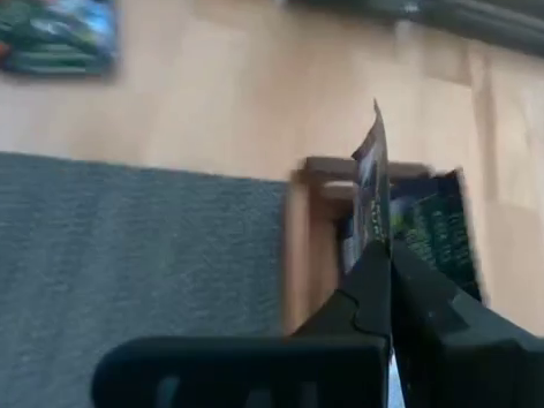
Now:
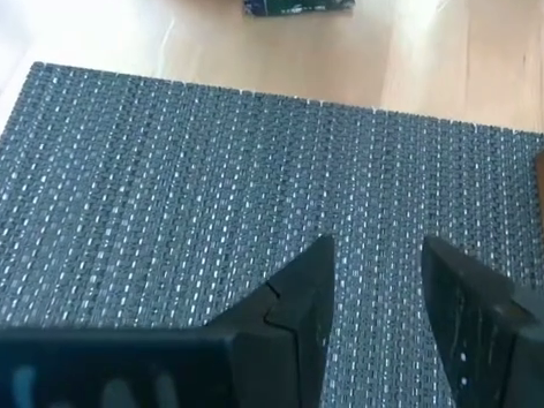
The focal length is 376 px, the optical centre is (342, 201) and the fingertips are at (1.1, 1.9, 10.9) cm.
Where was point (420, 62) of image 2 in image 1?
[188, 117]
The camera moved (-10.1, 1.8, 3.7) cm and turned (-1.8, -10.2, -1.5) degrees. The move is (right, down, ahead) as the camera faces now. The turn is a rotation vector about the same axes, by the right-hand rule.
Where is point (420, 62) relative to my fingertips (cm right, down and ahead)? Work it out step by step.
Match in image 1: (188, 117)
Lens distortion: small
Without the rotation = (188, 117) rotated by (1.8, 10.2, 1.5) degrees = (263, 106)
Parallax in x = 263 - 420 = -157 px
Pixels from centre = 263 - 342 = -79 px
Depth = (focal length * move right - pixels from centre * move ahead) / parallax = (376 * (-10.1) - (-79) * 3.7) / (-157) = (-3797.6 - (-292.3)) / (-157) = -3505.3 / (-157) = 22.3 cm
Right of the camera = (x - centre x) * depth / focal length = (420 - 342) * 22.3 / 376 = 4.6 cm
Down from the camera = (y - centre y) * depth / focal length = (62 - 201) * 22.3 / 376 = -8.2 cm
From the fingertips = (right, down, depth) - fingertips = (4.6, -8.2, 22.3) - (1.1, 1.9, 10.9) = (3.5, -10.1, 11.4) cm
Between the fingers? no
